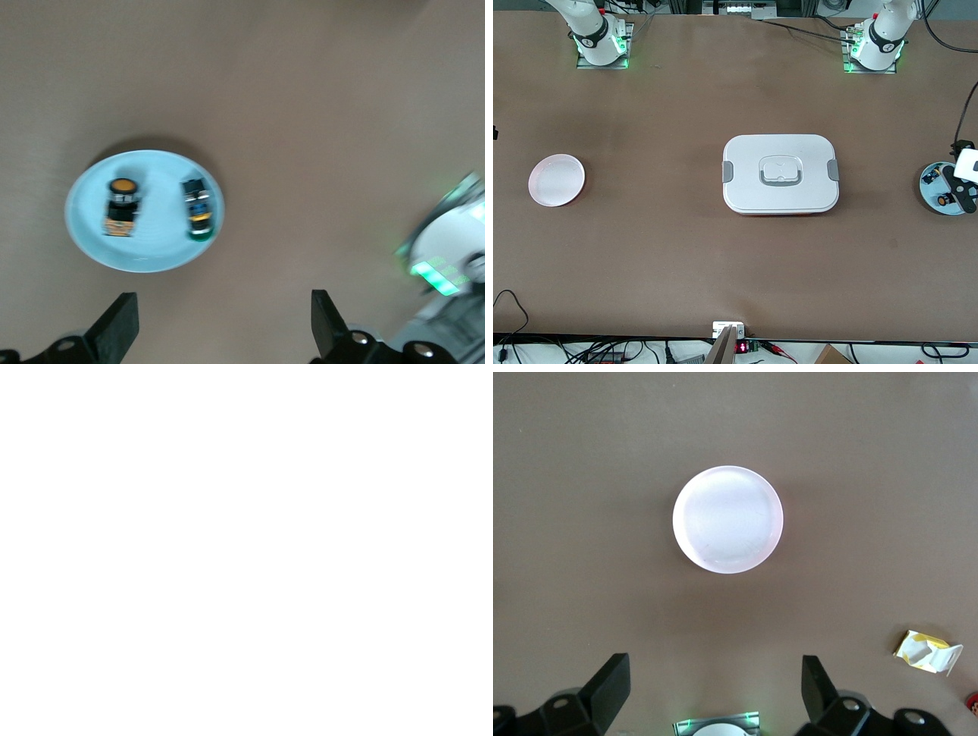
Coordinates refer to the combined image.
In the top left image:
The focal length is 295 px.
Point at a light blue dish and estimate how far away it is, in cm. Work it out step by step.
Position in the image: (143, 211)
Edges: (64, 211), (223, 211)
Apparent span = 223 - 64 = 159 px
Physical span: about 19.0 cm
Distance from the camera = focal length * physical span / apparent span = 295 * 19.0 / 159 = 35.3 cm
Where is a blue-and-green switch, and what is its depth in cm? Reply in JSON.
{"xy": [198, 209], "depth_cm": 36.1}
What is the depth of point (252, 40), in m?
0.316
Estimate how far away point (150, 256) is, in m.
0.421
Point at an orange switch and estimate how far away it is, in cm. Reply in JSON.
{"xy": [122, 204], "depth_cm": 33.6}
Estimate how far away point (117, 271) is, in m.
0.422
